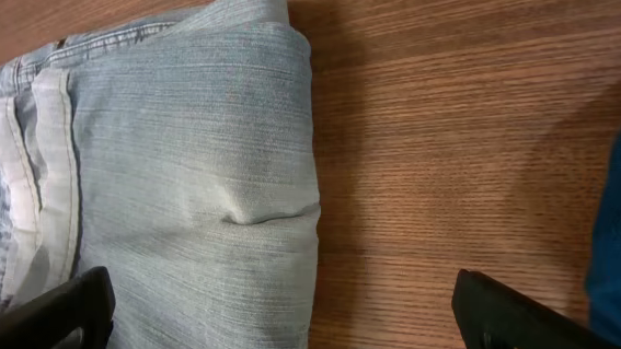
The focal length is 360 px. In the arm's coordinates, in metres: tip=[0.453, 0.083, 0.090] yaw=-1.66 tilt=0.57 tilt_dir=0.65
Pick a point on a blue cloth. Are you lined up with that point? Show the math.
Blue cloth: at (617, 271)
Where the gripper would land: (366, 220)
Gap right in the picture ~ 0.097 m
Gap up in the picture ~ -0.007 m
Picture right, in the arm's axes = (cos(yaw), sin(yaw)) = (cos(-1.66), sin(-1.66)) = (-0.089, -0.996)
Picture up, in the arm's axes = (-sin(yaw), cos(yaw)) = (0.996, -0.089)
Move = gap right * picture right + gap up * picture up = 0.097 * (-0.089, -0.996) + (-0.007) * (0.996, -0.089) = (-0.016, -0.096) m
New position = tip + move = (0.453, 0.083) + (-0.016, -0.096) = (0.437, -0.013) m
Length of the move = sqrt((-0.016)**2 + (-0.096)**2) = 0.097 m
Lined up (within 0.02 m)? 0.097 >= 0.02, so no
